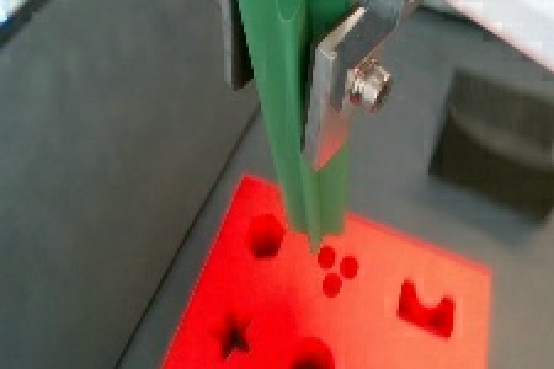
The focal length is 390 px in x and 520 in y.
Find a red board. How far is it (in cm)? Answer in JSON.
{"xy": [355, 367], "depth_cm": 29.2}
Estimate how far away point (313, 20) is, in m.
0.125
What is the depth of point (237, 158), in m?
0.458
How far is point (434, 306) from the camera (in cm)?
31.0
